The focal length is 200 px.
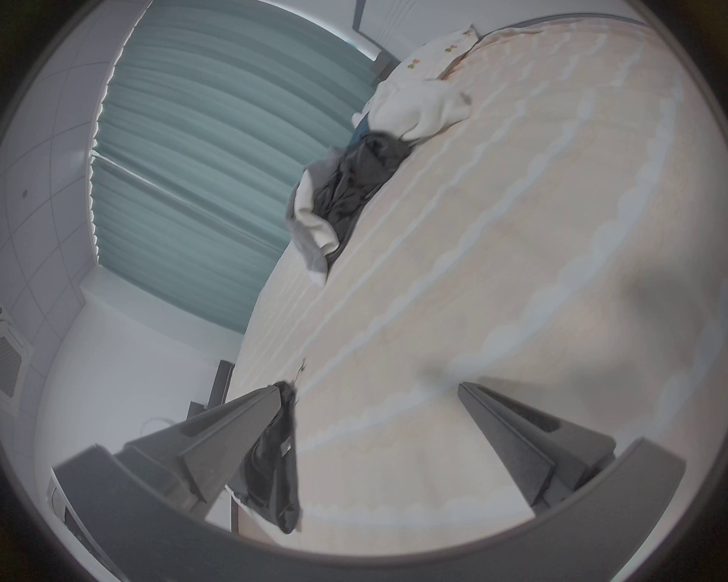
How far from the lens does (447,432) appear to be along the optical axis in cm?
9.3

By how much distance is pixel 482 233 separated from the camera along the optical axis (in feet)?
0.43

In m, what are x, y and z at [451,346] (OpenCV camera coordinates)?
(0.056, 0.036, 0.117)

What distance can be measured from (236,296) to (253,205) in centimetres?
118.5

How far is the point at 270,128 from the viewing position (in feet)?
3.48

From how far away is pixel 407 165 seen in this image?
0.29 m

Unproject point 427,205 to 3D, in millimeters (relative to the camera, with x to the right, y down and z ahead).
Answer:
(70, -95, 201)

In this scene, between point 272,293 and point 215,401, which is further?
point 215,401

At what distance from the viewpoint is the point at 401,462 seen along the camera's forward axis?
10.3 cm

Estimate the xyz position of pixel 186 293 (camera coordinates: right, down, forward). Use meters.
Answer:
(-2.194, 0.021, 1.921)

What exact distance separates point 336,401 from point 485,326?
0.16 meters

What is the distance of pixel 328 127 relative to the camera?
1.13 meters

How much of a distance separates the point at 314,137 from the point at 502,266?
157.6cm

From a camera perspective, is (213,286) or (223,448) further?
(213,286)

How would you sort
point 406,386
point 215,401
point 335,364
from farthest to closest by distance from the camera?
point 215,401
point 335,364
point 406,386

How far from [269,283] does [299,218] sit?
102.2cm

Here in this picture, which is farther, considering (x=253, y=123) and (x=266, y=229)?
(x=266, y=229)

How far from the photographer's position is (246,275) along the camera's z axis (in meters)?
1.92

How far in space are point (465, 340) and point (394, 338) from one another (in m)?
0.06

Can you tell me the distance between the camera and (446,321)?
0.13 metres

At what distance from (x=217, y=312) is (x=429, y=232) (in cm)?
286.3

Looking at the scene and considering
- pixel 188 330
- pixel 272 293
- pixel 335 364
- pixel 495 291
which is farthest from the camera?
pixel 188 330

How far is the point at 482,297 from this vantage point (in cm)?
11.4
